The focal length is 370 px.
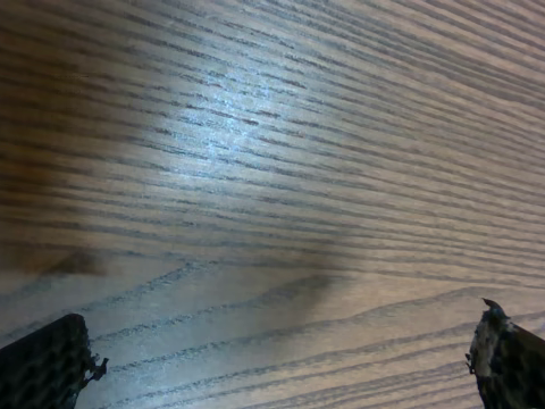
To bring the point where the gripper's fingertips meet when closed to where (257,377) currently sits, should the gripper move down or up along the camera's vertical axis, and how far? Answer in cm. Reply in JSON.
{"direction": "down", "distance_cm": 3.3}

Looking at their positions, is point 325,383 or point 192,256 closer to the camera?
point 192,256

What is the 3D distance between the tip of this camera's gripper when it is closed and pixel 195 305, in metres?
0.04

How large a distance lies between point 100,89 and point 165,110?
18 mm

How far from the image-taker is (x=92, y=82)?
101mm

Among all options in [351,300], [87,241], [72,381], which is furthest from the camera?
[351,300]

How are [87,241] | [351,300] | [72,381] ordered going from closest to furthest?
1. [72,381]
2. [87,241]
3. [351,300]

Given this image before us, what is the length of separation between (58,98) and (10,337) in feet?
0.24

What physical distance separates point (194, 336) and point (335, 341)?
5.8cm

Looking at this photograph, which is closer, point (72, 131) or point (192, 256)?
point (72, 131)

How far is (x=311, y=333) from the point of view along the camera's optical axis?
146 millimetres

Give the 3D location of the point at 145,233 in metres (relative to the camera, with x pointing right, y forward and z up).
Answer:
(-0.040, 0.115, -0.009)

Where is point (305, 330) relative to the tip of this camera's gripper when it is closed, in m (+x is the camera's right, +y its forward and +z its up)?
(0.015, 0.049, -0.015)

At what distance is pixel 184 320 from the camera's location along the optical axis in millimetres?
126

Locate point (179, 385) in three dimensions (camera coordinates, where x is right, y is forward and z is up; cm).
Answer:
(-3.3, 13.2, -6.5)

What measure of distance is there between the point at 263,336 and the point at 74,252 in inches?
2.85

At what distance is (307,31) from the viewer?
0.384ft

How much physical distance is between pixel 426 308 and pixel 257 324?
79 mm

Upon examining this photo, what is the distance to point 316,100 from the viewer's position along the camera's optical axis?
0.404ft

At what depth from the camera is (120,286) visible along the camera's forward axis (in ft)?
0.38

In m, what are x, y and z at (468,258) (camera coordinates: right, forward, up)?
(0.088, 0.165, -0.024)

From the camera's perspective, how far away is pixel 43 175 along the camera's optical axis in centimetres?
10.2

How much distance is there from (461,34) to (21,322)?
178mm

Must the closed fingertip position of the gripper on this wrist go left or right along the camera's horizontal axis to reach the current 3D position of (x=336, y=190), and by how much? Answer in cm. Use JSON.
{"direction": "right", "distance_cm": 2.5}

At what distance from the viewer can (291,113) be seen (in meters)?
0.12

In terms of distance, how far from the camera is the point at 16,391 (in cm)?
7.2

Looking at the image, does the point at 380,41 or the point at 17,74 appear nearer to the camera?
the point at 17,74
